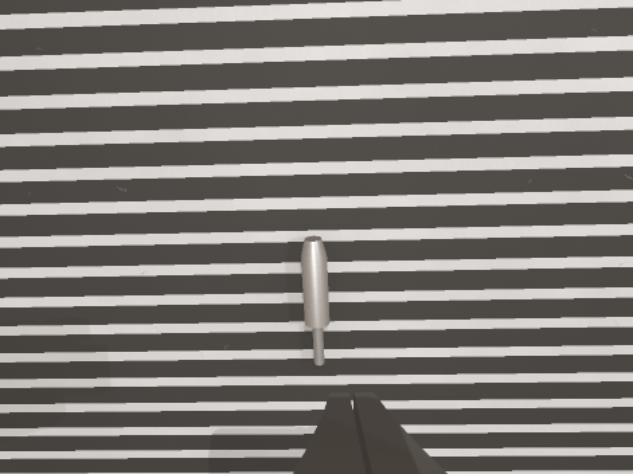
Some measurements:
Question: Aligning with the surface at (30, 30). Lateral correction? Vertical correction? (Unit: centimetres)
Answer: 9.3 centimetres left, 7.5 centimetres up

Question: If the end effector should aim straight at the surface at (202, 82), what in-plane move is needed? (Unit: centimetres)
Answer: 4.0 centimetres left, 5.9 centimetres up

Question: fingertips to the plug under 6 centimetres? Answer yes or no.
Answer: No

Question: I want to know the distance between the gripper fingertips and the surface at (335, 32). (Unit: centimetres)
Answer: 11.9 centimetres

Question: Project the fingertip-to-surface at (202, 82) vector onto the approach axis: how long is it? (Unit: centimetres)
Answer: 9.6 centimetres

